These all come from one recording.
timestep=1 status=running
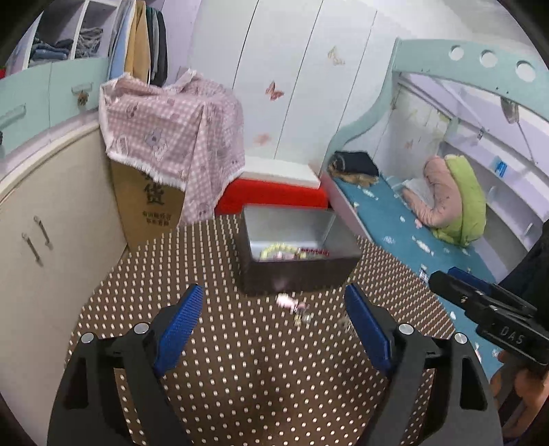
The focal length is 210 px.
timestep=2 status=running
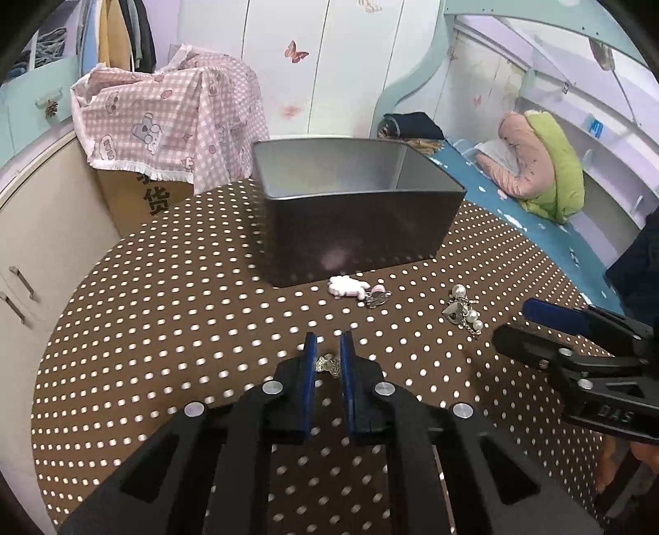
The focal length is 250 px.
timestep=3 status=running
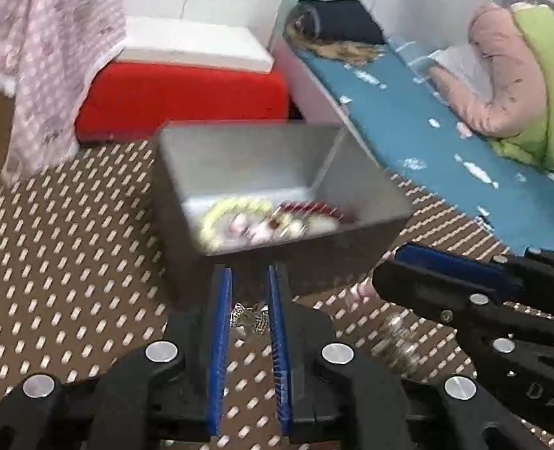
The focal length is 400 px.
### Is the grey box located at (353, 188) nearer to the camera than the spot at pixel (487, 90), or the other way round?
The grey box located at (353, 188)

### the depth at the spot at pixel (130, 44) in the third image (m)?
Approx. 1.074 m

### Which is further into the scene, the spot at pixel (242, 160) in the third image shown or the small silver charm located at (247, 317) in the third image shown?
The spot at pixel (242, 160) in the third image shown

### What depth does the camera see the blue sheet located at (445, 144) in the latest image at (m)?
Approx. 1.180 m

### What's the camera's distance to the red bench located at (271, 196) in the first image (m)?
Approx. 1.321 m

